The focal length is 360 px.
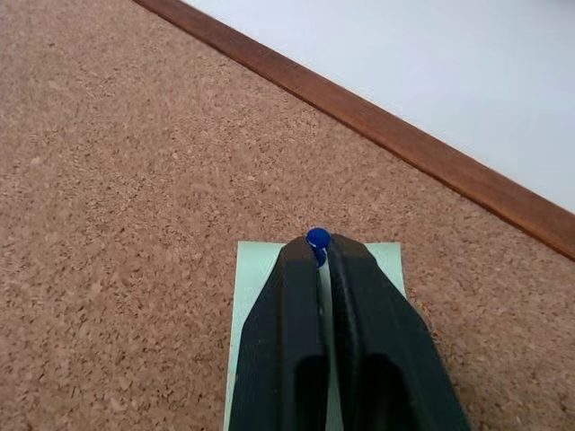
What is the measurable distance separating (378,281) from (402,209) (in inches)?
2.27

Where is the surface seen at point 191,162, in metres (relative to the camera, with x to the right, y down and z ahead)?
(-0.034, -0.021, 0.133)

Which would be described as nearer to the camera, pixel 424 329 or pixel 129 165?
pixel 424 329

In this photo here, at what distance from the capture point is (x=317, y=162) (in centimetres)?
13.6

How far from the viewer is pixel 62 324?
0.096m

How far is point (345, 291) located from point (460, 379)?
0.050m

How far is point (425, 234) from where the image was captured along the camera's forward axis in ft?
0.394

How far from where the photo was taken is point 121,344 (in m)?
0.094

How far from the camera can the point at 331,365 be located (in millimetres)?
80

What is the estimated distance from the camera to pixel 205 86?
0.160 metres

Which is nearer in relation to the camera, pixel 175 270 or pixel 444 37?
pixel 175 270

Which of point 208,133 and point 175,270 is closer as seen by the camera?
point 175,270

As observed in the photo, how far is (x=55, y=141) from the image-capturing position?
0.135 meters

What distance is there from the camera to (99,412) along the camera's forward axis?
85 millimetres

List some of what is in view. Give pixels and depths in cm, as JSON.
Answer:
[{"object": "blue pushpin", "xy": [315, 239], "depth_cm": 9.8}]

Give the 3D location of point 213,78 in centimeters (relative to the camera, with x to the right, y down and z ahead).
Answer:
(-3.2, -6.4, 16.4)

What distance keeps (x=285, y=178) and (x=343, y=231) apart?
3.0 cm

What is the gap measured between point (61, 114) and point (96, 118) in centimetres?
1.5
